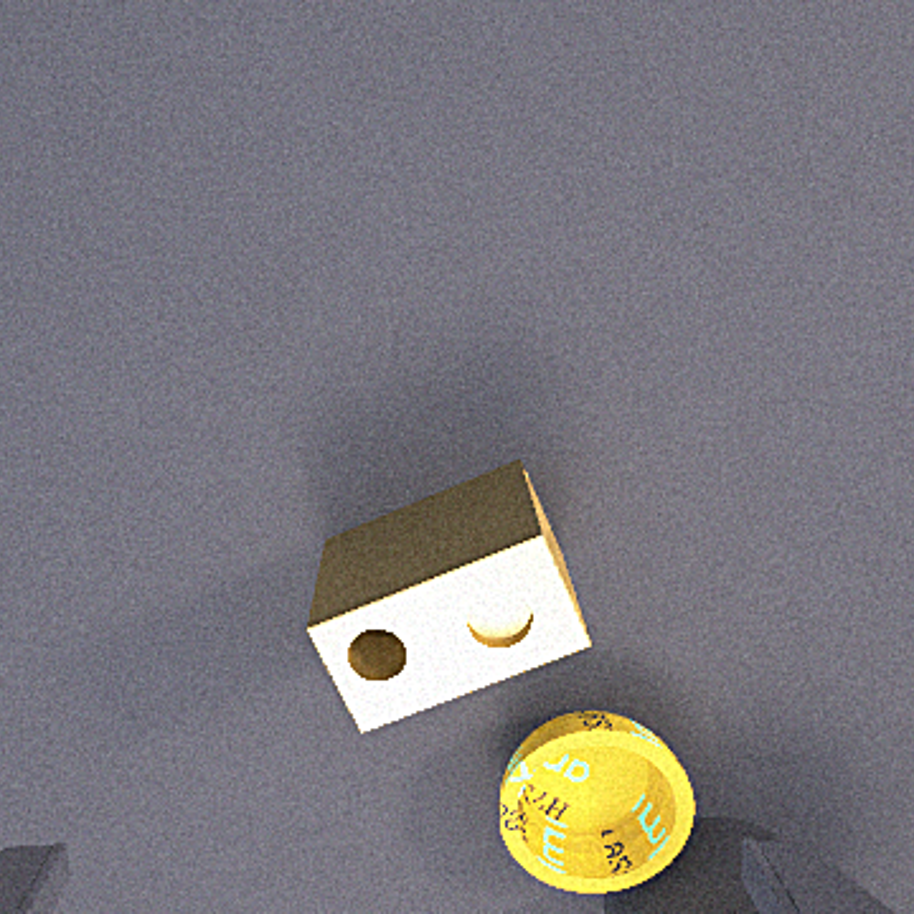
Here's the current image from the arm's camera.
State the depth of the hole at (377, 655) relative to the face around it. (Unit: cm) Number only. 2.2
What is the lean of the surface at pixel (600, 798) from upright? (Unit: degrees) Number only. 90
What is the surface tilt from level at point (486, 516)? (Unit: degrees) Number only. 90
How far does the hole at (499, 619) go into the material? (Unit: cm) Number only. 0.5
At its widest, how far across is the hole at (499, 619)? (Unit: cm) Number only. 1.6
